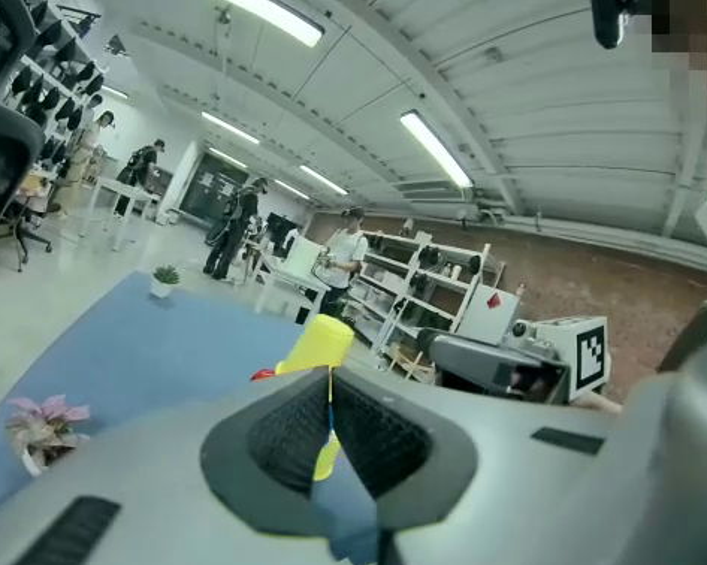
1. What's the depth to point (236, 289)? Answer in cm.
approx. 317.8 centimetres
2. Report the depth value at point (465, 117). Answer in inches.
approx. 69.0 inches
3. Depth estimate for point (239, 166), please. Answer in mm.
approx. 4172 millimetres
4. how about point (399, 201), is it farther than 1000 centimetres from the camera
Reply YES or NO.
NO
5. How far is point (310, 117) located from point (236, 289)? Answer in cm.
approx. 283.5 centimetres
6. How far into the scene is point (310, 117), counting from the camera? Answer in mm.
approx. 2729 millimetres
